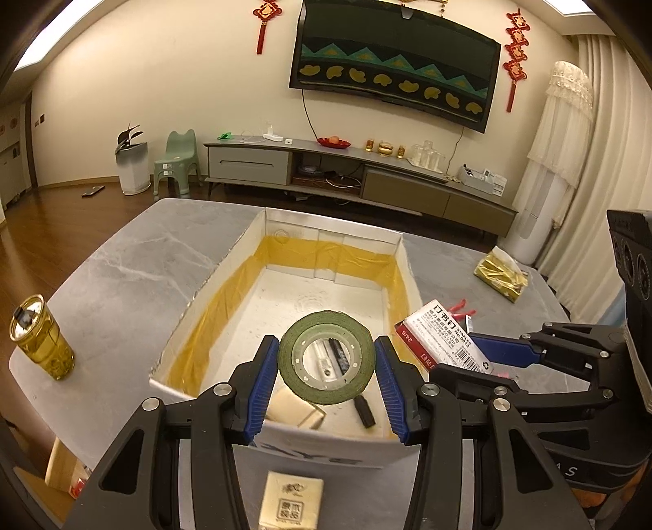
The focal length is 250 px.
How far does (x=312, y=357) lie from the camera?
321 millimetres

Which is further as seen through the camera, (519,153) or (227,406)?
(519,153)

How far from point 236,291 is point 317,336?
22.8 cm

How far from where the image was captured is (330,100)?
1.458 metres

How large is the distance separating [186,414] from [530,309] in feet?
2.278

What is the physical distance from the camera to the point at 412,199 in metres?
1.503

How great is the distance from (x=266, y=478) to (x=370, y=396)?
162 mm

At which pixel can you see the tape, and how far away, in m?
[326, 358], 0.314 m

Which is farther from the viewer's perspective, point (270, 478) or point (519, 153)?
point (519, 153)

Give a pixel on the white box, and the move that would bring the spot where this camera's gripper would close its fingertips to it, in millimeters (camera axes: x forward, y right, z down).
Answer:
(261, 293), offset (271, -105, -7)

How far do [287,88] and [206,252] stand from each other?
1.602m

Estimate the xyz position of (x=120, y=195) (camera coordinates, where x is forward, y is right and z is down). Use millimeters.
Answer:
(1698, -1966, -778)

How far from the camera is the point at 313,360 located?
318mm

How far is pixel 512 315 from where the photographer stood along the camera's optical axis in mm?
442

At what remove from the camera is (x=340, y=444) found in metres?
0.149

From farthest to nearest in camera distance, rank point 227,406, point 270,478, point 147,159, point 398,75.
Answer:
point 147,159
point 398,75
point 270,478
point 227,406

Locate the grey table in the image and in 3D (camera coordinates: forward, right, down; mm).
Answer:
(122, 261), at (410, -440, -33)

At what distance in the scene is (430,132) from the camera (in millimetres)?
1505

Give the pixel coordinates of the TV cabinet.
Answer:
(354, 162)

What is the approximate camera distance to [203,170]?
6.030ft

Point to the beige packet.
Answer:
[291, 503]

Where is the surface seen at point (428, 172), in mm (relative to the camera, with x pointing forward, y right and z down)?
(1443, 669, -682)

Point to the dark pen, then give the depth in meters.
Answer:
(363, 410), 0.262 meters
